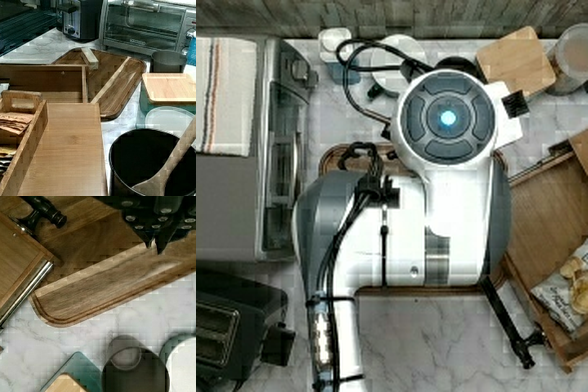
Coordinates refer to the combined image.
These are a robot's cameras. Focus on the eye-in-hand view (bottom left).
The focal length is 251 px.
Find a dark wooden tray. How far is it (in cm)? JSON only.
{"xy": [126, 282], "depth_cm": 48.3}
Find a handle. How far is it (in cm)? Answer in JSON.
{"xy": [43, 210], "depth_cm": 40.8}
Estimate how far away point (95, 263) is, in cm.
48.3
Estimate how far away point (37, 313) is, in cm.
47.4
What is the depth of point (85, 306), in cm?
48.1
